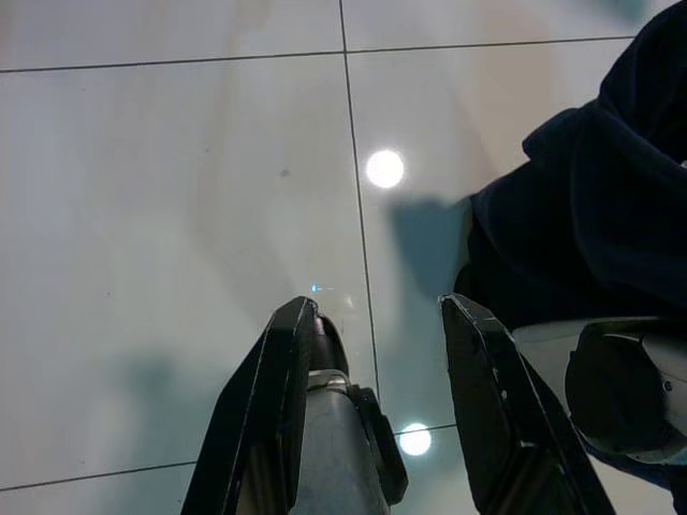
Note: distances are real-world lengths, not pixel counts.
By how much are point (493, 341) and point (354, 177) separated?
1.836 feet

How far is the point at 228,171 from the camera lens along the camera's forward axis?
60.4 cm

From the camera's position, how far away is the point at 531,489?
6.8cm

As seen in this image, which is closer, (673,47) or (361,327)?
(673,47)

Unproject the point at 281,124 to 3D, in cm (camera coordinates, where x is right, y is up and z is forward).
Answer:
(-8.8, 18.3, 61.4)

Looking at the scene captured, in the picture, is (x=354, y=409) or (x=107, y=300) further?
(x=107, y=300)

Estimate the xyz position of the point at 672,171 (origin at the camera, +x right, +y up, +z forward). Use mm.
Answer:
(197, 49, 253)

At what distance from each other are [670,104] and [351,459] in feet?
0.928

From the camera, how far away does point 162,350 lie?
61.1 centimetres

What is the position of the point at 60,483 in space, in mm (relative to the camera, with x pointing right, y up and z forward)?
(-387, -317, 582)

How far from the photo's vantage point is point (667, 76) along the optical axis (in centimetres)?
26.4

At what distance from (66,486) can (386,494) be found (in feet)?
1.854

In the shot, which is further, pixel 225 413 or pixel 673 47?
pixel 673 47

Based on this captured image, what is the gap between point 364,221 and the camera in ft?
2.049

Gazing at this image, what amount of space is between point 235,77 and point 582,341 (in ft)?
1.772

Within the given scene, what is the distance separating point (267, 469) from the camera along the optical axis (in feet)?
0.222

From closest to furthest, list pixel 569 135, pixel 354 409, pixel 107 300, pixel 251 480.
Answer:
pixel 251 480 < pixel 354 409 < pixel 569 135 < pixel 107 300

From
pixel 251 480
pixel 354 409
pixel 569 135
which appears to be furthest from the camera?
pixel 569 135

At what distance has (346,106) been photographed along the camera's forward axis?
62.6cm

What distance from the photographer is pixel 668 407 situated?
0.872 ft

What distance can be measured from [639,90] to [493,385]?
286 mm

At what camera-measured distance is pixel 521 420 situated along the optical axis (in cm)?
7.0

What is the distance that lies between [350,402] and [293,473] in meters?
0.181
